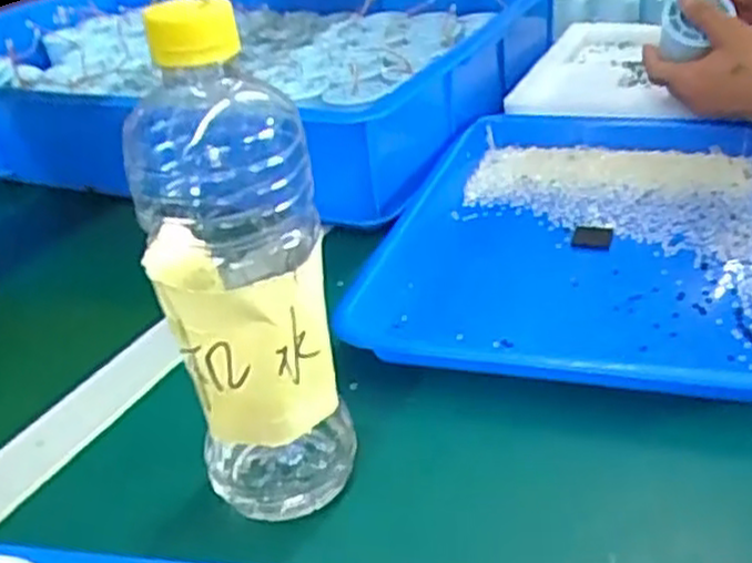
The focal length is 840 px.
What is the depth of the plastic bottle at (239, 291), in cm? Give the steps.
Edge pixels: (186, 0), (285, 522)
Physical size ~ 21.3 cm
Size in the image = sqrt((285 - 186)**2 + (522 - 0)**2) = 531 px
Distance = focal length * physical size / size in the image = 840 * 21.3 / 531 = 33.7 cm
